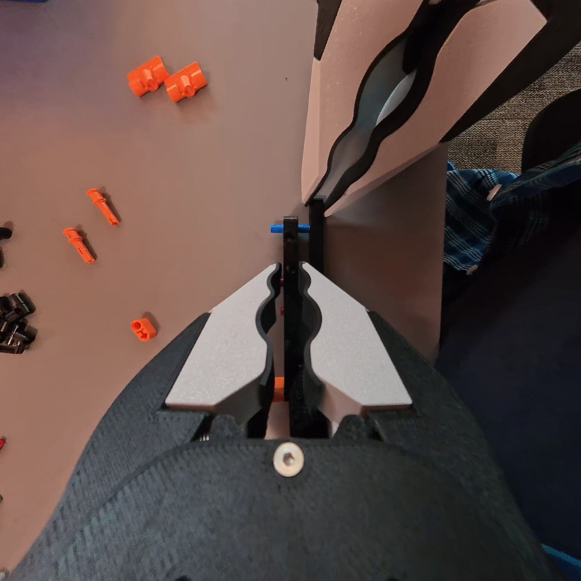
Query: What distance separates the surface at 575,433 from the camera? In cm, please. Number only.
Result: 9.1
Query: For this image, is the camera closer to the surface at 552,207 or not, when compared with the surface at 424,56? Write 1 for yes and 0 for no.
Result: 0
Query: What's the depth to the surface at 193,252? In cm, please. Number only.
Result: 16.0
Query: I want to know how far the surface at 113,179 is from the surface at 193,252. In cm, please. Number only.
Result: 7.2
Query: The surface at 113,179 is it farther from camera than the surface at 355,542? Write 1 for yes and 0 for no.
Result: 1
Query: So how far away from us is the surface at 532,240 in this picture? In cm, please. Number only.
Result: 15.2
